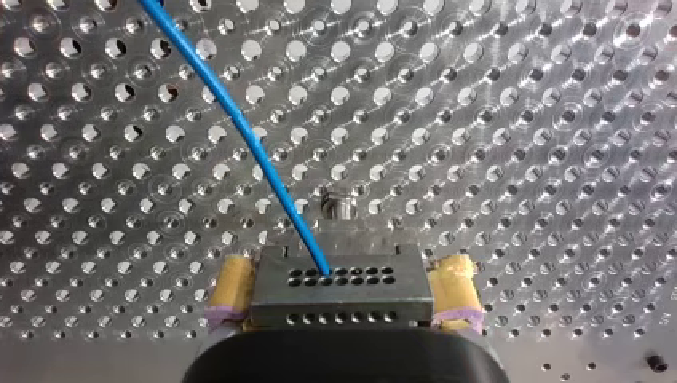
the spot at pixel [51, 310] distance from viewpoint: 287 millimeters
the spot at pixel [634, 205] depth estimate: 258 millimeters
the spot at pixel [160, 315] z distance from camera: 287 millimeters
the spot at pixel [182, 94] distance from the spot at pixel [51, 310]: 163 millimeters
